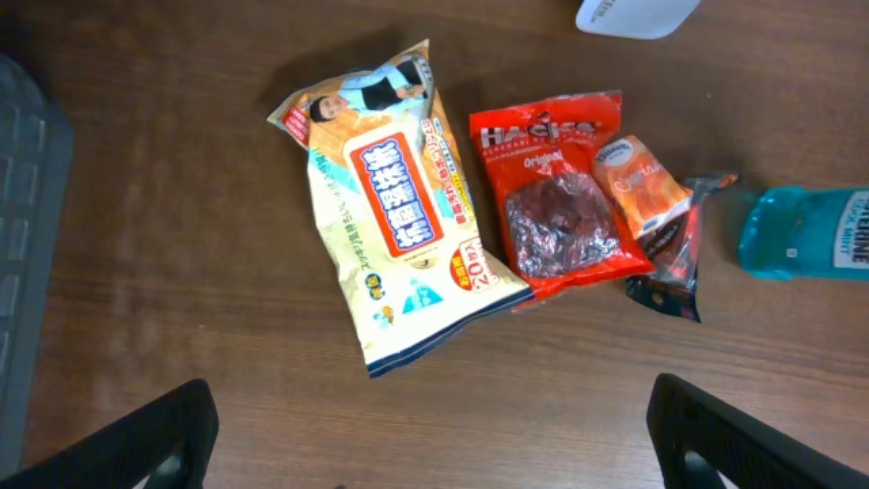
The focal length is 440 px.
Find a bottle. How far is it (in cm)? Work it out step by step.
Location: (804, 239)
Opposite edges: (803, 189), (803, 275)
Size in pixels = 275 - 189 = 86 px
Real size ≈ 6.5 cm
Depth = focal length × real size / size in pixels = 440 × 6.5 / 86 = 33.3 cm
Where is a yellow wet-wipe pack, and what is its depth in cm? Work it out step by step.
Location: (424, 280)
Opposite edges: (343, 75), (451, 335)
Size in pixels = √((451 - 343)² + (335 - 75)²) = 282 px
Real size ≈ 20.4 cm
Depth = focal length × real size / size in pixels = 440 × 20.4 / 282 = 31.8 cm
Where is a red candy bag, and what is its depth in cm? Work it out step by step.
Location: (572, 245)
Opposite edges: (543, 100), (579, 284)
Size in pixels = √((579 - 543)² + (284 - 100)²) = 187 px
Real size ≈ 14.2 cm
Depth = focal length × real size / size in pixels = 440 × 14.2 / 187 = 33.4 cm
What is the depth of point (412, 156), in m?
0.322
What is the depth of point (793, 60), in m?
0.404
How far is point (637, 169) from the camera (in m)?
0.337
